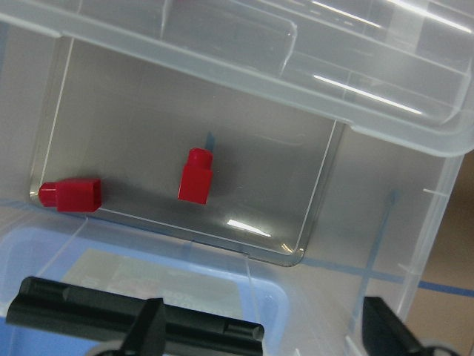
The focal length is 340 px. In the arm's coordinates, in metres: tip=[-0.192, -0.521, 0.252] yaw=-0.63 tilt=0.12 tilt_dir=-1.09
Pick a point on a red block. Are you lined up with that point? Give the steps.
Red block: at (72, 196)
Spot straight below the gripper: (227, 195)
Gap right in the image ≈ -0.159 m
Gap up in the image ≈ 0.013 m
Image right, in the arm's axes = (cos(yaw), sin(yaw)) = (cos(-0.63), sin(-0.63)) = (0.808, -0.589)
Image up, in the arm's axes = (-sin(yaw), cos(yaw)) = (0.589, 0.808)
Move = gap right × image right + gap up × image up = -0.159 × (0.808, -0.589) + 0.013 × (0.589, 0.808) = (-0.121, 0.104) m
Target = tip + move = (-0.192, -0.521) + (-0.121, 0.104) = (-0.313, -0.417) m
Length of the move = √((-0.121)² + 0.104²) = 0.160 m
Lined up (within 0.02 m)? 0.160 ≥ 0.02, so no
